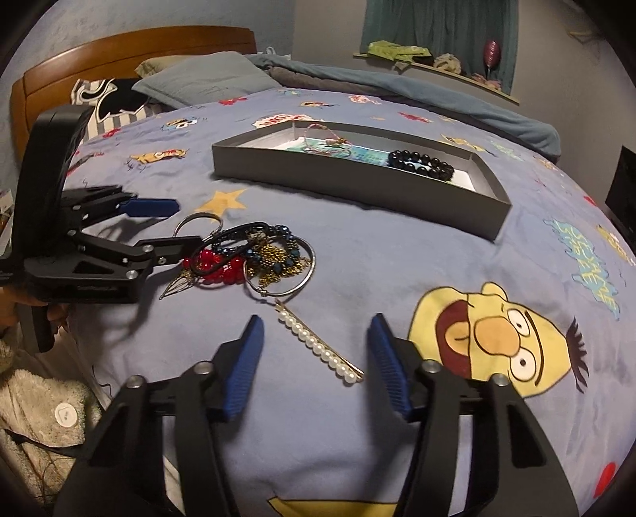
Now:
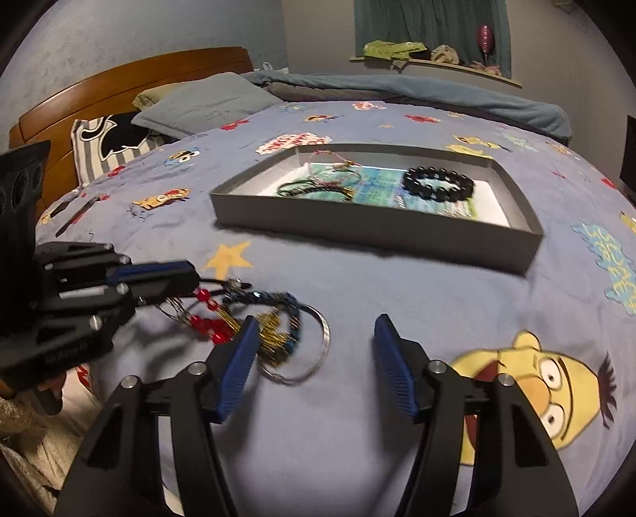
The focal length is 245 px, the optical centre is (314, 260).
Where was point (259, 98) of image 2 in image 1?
[259, 80]
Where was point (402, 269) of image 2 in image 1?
[382, 219]
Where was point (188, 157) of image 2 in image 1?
[185, 124]
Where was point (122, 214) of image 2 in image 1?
[119, 167]
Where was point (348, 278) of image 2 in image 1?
[333, 221]
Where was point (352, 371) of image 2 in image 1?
[334, 293]
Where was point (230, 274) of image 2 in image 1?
[226, 215]
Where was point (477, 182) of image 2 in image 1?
[457, 171]
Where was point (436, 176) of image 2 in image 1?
[419, 161]
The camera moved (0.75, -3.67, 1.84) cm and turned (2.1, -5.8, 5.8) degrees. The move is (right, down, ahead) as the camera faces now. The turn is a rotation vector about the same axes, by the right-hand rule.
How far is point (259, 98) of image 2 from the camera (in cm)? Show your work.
Match in image 1: (259, 80)
Lens distortion: too large to triangulate
Depth ≈ 103.3 cm
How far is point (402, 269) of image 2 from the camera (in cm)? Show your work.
Match in image 1: (382, 219)
Lens distortion: small
Without the rotation = (382, 219) rotated by (-2.1, 5.8, -5.8) degrees = (405, 219)
Shift in y = 219 - 269 = -50 px
Pixels from centre = 219 - 260 = -41 px
Depth = (focal length · move down - pixels from centre · move ahead) / shift = (245 · (-3.67) - (-41) · 1.84) / (-50) = (-899.15 - (-75.44)) / (-50) = -823.71 / (-50) = 16.5 cm
